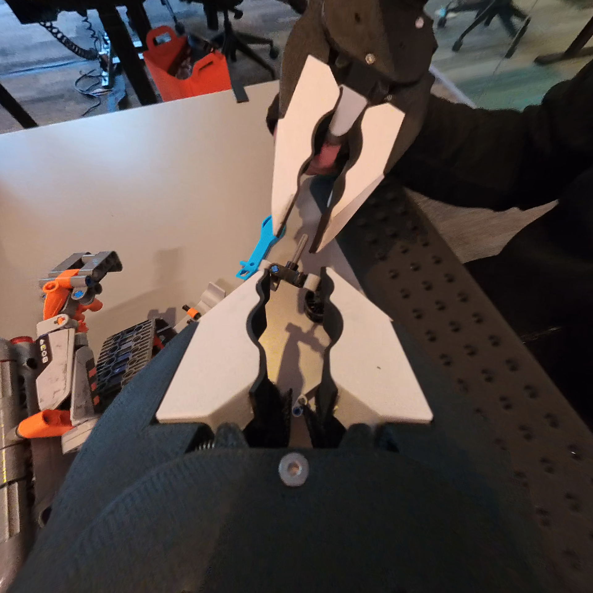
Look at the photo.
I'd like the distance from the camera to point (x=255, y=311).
9.9 centimeters

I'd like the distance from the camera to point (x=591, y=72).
23.2 centimeters

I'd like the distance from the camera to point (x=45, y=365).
11.4 centimeters

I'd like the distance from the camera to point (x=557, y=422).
18.4 centimeters

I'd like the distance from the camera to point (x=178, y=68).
150.1 centimeters

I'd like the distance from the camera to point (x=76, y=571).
3.8 centimeters

